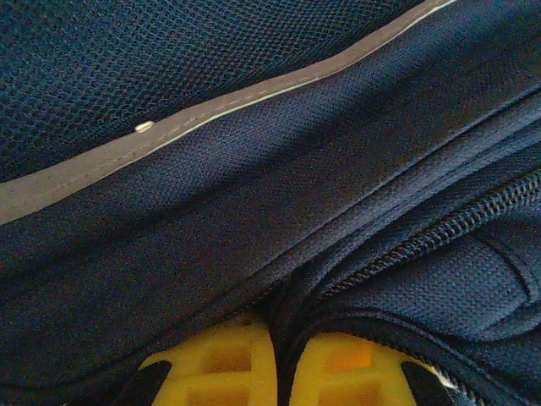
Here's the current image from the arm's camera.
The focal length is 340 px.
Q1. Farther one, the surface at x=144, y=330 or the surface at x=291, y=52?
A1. The surface at x=291, y=52.

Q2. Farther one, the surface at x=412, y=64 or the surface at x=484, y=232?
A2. The surface at x=412, y=64.

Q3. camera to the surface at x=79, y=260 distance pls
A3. Around 3.2 inches.

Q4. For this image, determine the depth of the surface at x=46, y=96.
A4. Around 2.9 inches.

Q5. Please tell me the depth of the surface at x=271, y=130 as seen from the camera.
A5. Around 3.5 inches.

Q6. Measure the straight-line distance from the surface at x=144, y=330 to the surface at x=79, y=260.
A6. Around 1.0 inches.

